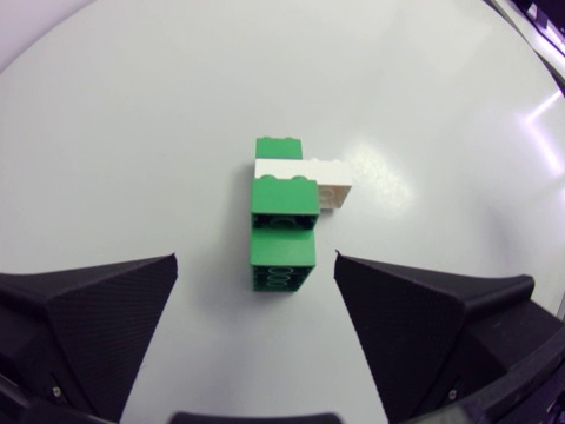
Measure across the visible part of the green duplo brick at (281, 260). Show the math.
Real span ≈ 3.0 cm
Edge pixels: (251, 260), (314, 260)
Apparent span = 314 − 251 = 63 px
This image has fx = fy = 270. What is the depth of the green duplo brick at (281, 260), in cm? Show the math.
Distance from the camera = focal length × real span ÷ apparent span = 270 × 3.0 ÷ 63 = 12.9 cm
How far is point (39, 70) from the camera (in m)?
0.279
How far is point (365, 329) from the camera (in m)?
0.083
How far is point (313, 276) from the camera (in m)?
0.180
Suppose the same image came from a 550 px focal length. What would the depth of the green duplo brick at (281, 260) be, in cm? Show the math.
Distance from the camera = focal length × real span ÷ apparent span = 550 × 3.0 ÷ 63 = 26.2 cm
